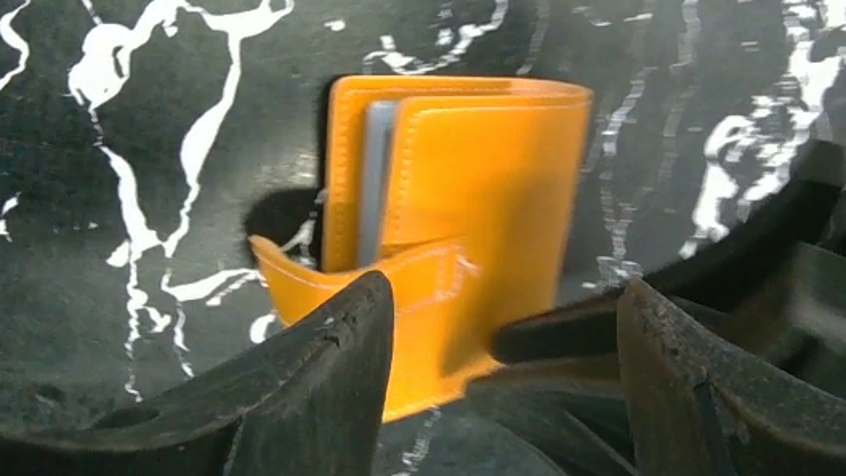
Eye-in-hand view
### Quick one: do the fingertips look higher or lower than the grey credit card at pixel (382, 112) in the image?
lower

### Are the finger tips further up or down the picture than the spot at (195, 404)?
up

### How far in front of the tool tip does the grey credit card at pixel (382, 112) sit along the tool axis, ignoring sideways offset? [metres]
0.061 metres

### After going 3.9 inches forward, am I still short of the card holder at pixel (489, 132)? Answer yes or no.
no

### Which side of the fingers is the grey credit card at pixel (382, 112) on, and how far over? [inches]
1.3 inches to the left

